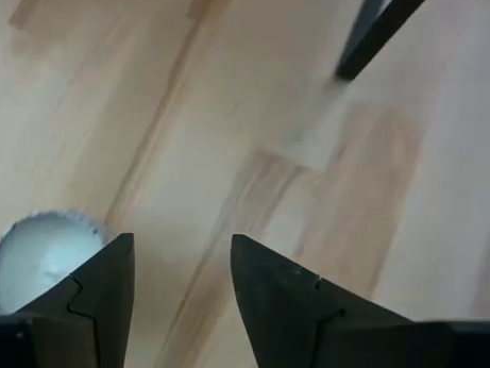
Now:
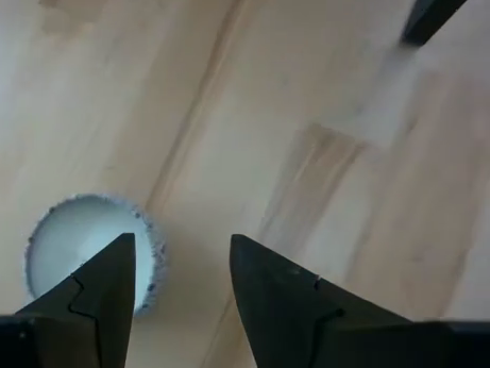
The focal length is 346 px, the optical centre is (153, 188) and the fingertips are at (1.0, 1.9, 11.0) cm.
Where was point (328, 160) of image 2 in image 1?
[271, 180]
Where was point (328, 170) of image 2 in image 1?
[271, 190]
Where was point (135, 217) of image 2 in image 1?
[92, 234]
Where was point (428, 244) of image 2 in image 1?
[353, 255]
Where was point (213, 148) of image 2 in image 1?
[168, 168]
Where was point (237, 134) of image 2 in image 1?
[191, 155]
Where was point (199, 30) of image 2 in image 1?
[158, 58]
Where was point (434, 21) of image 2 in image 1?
[362, 59]
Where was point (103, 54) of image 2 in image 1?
[69, 76]
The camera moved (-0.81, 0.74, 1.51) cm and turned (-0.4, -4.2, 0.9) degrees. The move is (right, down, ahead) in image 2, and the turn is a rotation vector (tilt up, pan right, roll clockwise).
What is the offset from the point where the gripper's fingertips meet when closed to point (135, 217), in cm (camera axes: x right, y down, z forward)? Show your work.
Same point in image 1: (92, 234)
Lens distortion: small
Corrected for the turn = (92, 234) rotated by (0.4, 4.2, -0.9) degrees = (119, 232)
Disparity in x = 119 - 135 = -16 px
Pixels from centre = 119 - 153 = -34 px
Depth = (focal length * move right - pixels from centre * move ahead) / disparity = (346 * (-0.81) - (-34) * 1.51) / (-16) = (-280.26 - (-51.34)) / (-16) = -228.92 / (-16) = 14.3 cm
Right of the camera = (x - centre x) * depth / focal length = (135 - 153) * 14.3 / 346 = -0.7 cm
Down from the camera = (y - centre y) * depth / focal length = (217 - 188) * 14.3 / 346 = 1.2 cm
Offset = (right, down, depth) - fingertips = (-0.7, 1.2, 14.3) - (1.0, 1.9, 11.0) = (-1.7, -0.7, 3.3) cm
Is that point where the fingertips would close? no
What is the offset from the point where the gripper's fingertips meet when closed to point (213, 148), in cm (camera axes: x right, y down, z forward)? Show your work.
Same point in image 1: (168, 168)
Lens distortion: small
Corrected for the turn = (168, 168) rotated by (0.4, 4.2, -0.9) degrees = (193, 165)
Disparity in x = 193 - 213 = -20 px
Pixels from centre = 193 - 153 = 40 px
Depth = (focal length * move right - pixels from centre * move ahead) / disparity = (346 * (-0.81) - 40 * 1.51) / (-20) = (-280.26 - 60.4) / (-20) = -340.66 / (-20) = 17.0 cm
Right of the camera = (x - centre x) * depth / focal length = (213 - 153) * 17.0 / 346 = 2.9 cm
Down from the camera = (y - centre y) * depth / focal length = (148 - 188) * 17.0 / 346 = -2.0 cm
Offset = (right, down, depth) - fingertips = (2.9, -2.0, 17.0) - (1.0, 1.9, 11.0) = (1.9, -3.9, 6.0) cm
Is that point where the fingertips would close? no
